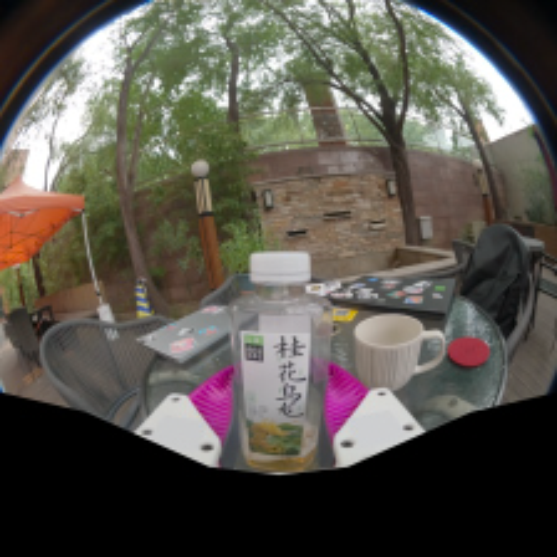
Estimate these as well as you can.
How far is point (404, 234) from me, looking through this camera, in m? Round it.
about 3.41 metres
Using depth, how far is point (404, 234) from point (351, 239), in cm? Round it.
about 110 centimetres
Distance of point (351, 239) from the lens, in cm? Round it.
about 333 centimetres
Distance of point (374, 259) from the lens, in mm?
about 3420 millimetres
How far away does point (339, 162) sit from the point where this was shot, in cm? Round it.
about 306 centimetres
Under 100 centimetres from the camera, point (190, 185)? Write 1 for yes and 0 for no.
0
